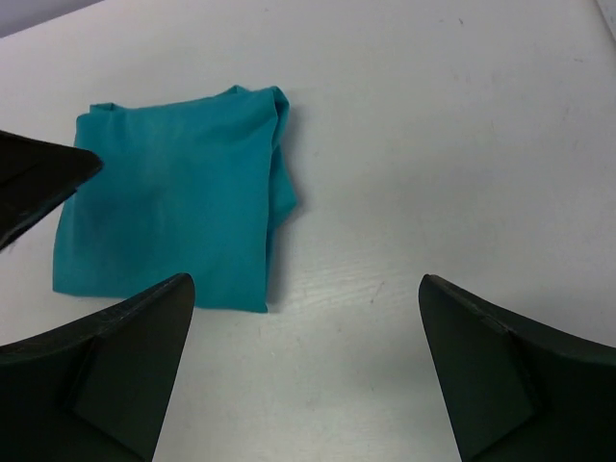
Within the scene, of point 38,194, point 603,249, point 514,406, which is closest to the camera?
point 514,406

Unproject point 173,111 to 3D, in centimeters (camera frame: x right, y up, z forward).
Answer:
(-12.6, 11.3, 35.9)

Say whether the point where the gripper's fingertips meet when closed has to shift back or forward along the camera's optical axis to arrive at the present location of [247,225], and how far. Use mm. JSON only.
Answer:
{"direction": "forward", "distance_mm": 167}

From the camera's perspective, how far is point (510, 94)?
0.323 m

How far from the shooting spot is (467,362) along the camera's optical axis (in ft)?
0.334

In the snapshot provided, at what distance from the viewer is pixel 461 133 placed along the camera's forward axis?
0.326 meters

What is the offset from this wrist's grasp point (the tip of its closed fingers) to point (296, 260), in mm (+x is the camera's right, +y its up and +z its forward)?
(-5, -8, 187)

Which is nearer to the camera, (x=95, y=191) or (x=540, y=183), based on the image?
(x=540, y=183)

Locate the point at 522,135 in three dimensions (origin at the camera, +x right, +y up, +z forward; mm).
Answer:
(181, 79, 314)

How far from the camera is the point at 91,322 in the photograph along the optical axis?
0.308ft

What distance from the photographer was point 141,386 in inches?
4.11

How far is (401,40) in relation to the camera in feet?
1.175

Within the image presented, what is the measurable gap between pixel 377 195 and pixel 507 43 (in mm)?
179

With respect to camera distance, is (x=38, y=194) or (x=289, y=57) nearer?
(x=38, y=194)

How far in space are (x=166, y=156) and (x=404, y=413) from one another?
0.979 feet

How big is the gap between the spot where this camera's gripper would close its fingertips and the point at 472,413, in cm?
7.5

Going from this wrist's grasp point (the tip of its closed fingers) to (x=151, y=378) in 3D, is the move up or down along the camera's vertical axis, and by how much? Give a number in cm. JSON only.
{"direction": "down", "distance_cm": 2.5}

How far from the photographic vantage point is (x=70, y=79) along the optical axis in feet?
1.469

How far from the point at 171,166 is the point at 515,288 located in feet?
1.010

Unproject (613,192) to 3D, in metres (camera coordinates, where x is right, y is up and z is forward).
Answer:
(0.237, 0.029, 0.289)

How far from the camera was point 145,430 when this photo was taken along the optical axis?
107 millimetres

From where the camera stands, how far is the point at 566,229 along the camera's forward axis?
0.291 meters

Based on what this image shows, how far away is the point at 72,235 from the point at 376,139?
11.95 inches

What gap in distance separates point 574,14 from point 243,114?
29.8cm

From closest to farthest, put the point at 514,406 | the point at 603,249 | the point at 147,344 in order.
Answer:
the point at 514,406 → the point at 147,344 → the point at 603,249

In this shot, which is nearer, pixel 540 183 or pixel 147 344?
pixel 147 344

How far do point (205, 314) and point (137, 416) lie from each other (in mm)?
248
